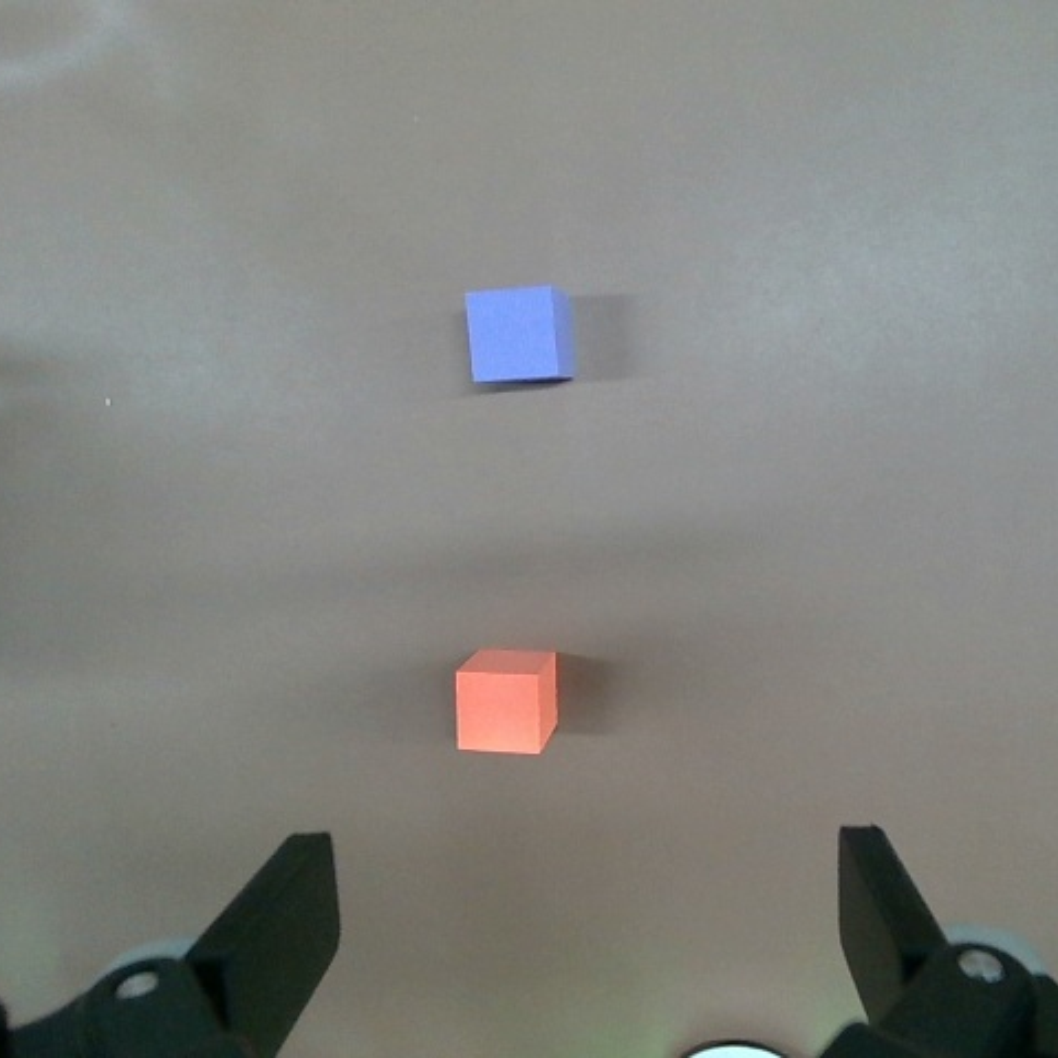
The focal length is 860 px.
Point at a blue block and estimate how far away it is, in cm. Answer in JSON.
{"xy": [519, 329], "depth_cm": 57.6}
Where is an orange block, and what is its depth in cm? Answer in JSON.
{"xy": [503, 684], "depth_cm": 61.7}
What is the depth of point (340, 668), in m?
0.695
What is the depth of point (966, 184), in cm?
58.1
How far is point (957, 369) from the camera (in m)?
0.601
